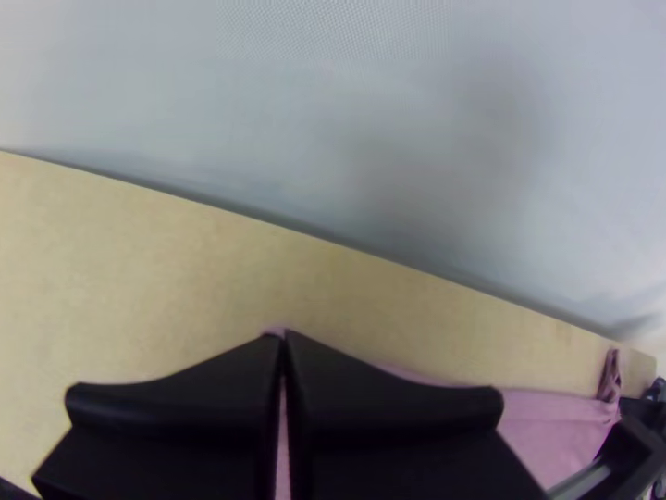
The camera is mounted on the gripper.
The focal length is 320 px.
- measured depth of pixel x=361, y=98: 12.8 centimetres.
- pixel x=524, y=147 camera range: 13.8 centimetres.
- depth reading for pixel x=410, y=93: 12.3 centimetres.
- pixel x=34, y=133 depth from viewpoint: 13.0 centimetres.
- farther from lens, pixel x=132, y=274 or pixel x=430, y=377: Pixel x=430, y=377.
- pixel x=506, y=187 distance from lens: 16.7 centimetres.
